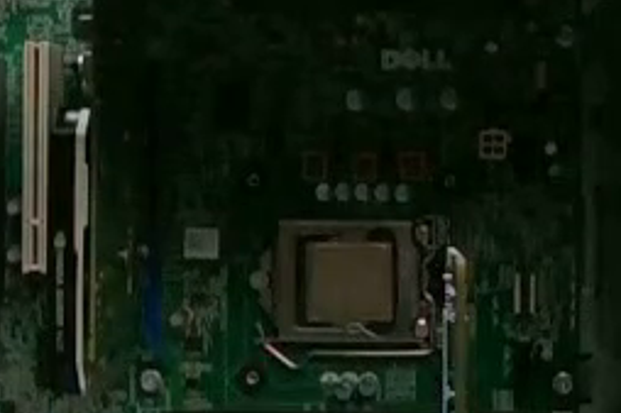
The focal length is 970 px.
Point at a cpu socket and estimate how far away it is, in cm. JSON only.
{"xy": [350, 277], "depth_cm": 36.5}
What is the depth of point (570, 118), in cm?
37.0
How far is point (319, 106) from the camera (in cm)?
37.0
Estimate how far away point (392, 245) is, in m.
0.36
